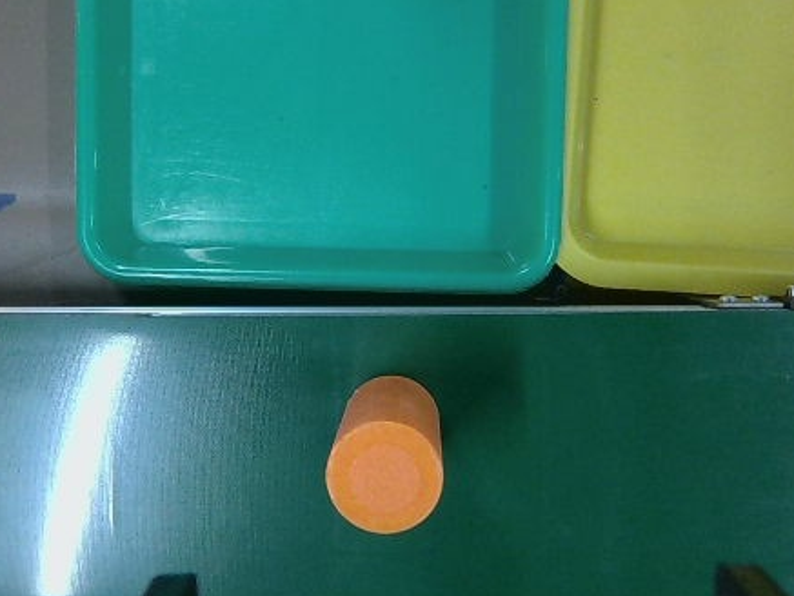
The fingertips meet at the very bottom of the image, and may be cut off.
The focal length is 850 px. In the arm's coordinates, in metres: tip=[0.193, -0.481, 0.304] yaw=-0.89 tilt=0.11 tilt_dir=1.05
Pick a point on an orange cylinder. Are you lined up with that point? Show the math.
Orange cylinder: at (382, 475)
Going straight down, the gripper lands at: (438, 423)
Gap right in the picture ≈ -0.021 m
Gap up in the picture ≈ -0.014 m
Picture right, in the arm's axes = (cos(yaw), sin(yaw)) = (cos(-0.89), sin(-0.89)) = (0.629, -0.777)
Picture up, in the arm's axes = (-sin(yaw), cos(yaw)) = (0.777, 0.629)
Move = gap right · picture right + gap up · picture up = -0.021 · (0.629, -0.777) + (-0.014) · (0.777, 0.629) = (-0.024, 0.008) m
New position = tip + move = (0.193, -0.481) + (-0.024, 0.008) = (0.169, -0.473) m
Length of the move = √((-0.024)² + 0.008²) = 0.025 m
Lined up (within 0.02 m)? 0.025 ≥ 0.02, so no
